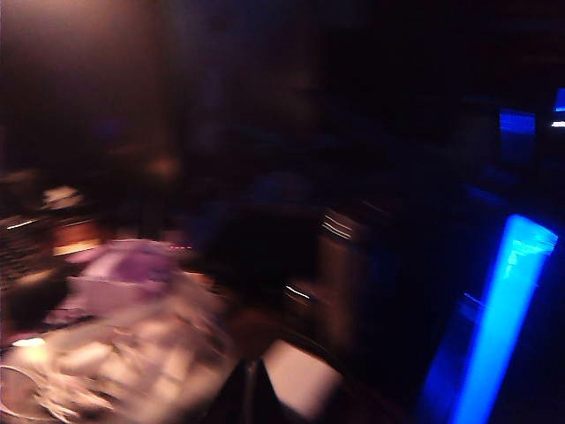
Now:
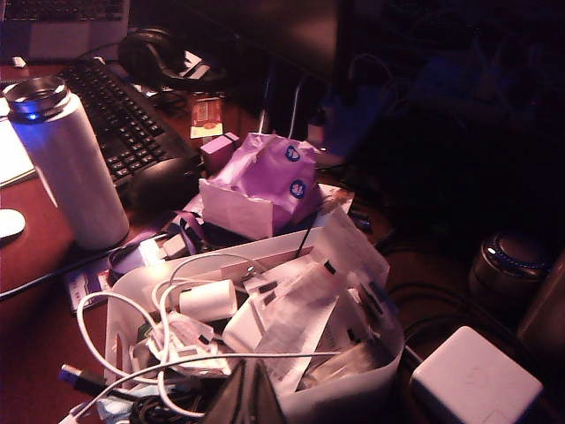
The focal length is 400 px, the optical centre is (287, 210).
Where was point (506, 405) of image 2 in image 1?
[309, 383]
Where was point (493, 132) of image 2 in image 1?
[303, 222]
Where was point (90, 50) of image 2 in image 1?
out of view
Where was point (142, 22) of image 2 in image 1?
[4, 168]
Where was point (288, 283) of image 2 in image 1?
[148, 335]
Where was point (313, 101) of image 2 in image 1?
[166, 213]
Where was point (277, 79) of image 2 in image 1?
[135, 201]
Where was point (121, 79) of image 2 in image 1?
out of view
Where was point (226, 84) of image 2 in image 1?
[89, 210]
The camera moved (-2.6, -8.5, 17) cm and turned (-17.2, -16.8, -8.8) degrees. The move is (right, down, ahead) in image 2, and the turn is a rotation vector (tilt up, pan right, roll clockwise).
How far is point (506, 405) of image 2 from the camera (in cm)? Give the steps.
Match in image 1: (309, 383)
Lens distortion: small
Without the rotation = (309, 383) rotated by (17.2, 16.8, 8.8) degrees = (408, 268)
Parallax in y = 268 - 405 = -137 px
Pixels from centre = 268 - 210 = 58 px
Depth = (focal length * move down - pixels from centre * move ahead) / parallax = (400 * (-8.5) - 58 * 17) / (-137) = (-3400 - 986) / (-137) = -4386 / (-137) = 32.0 cm
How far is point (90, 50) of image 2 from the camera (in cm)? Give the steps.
Match in image 1: out of view, so can't triangulate
Estimated depth ~ 90.4 cm
